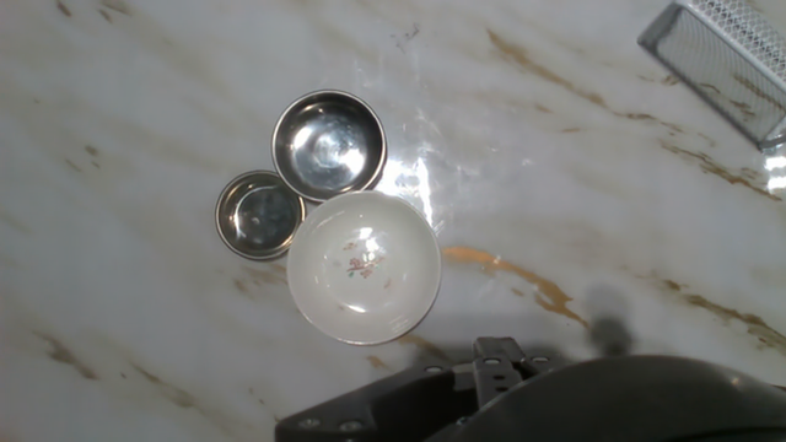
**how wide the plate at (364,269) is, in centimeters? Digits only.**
10.4

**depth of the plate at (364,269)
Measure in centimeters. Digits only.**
38.1

